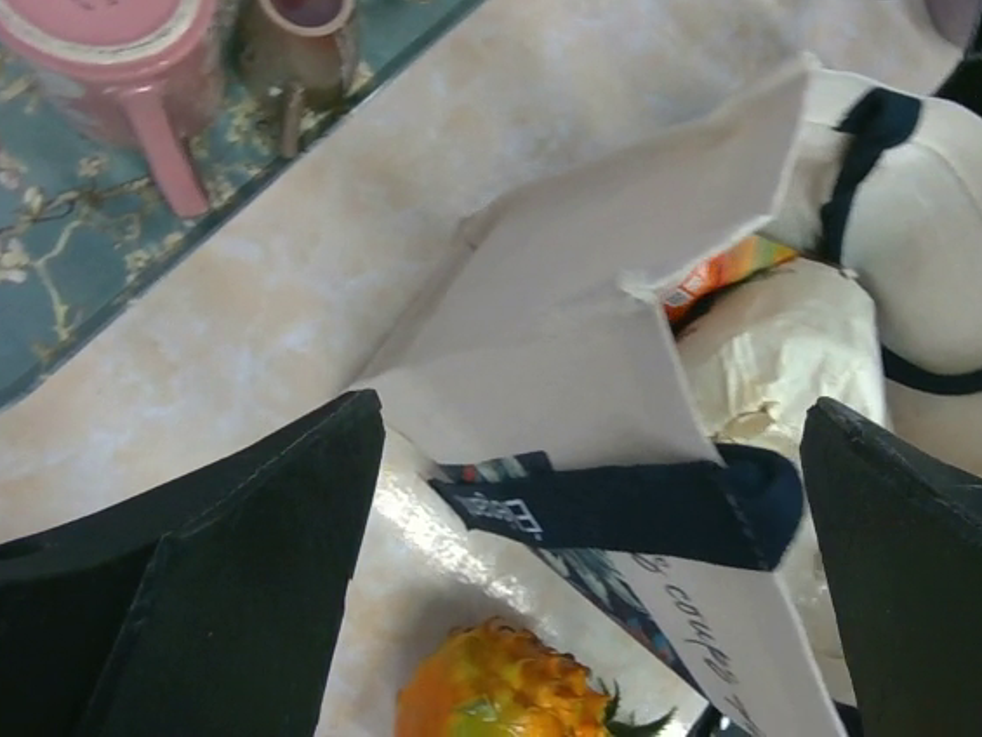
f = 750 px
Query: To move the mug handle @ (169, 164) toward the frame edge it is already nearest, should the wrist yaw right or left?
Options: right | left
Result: right
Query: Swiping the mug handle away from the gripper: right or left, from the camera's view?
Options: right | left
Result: left
